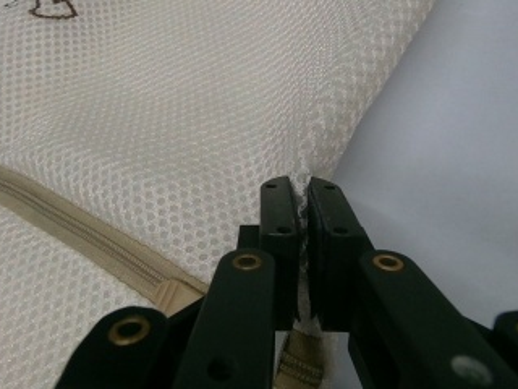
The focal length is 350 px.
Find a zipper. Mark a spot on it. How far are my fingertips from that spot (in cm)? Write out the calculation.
Where the fingertips would meet: at (294, 221), depth ≈ 11.2 cm
Zipper: at (46, 216), depth ≈ 14.2 cm
Ahead = object depth - fingertip depth = 14.2 - 11.2 = 3.0 cm
Right of the fingertips ≈ -9.8 cm
Down from the fingertips ≈ 0.0 cm
Straight-line distance = sqrt(ahead^2 + right^2 + down^2) = sqrt(3.0^2 + (-9.8)^2 + 0.0^2) = 10.2 cm
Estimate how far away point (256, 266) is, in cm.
6.9
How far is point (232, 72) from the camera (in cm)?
16.8
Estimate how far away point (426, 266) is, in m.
0.111
